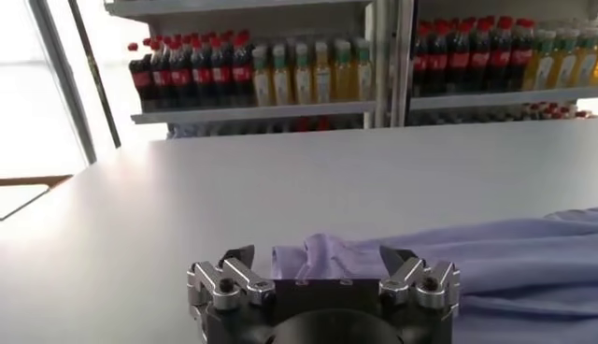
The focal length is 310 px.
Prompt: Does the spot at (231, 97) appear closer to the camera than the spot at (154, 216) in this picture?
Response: No

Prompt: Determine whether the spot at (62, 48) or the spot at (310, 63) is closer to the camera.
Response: spot at (310, 63)

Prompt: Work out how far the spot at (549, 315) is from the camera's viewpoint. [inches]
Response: 8.5

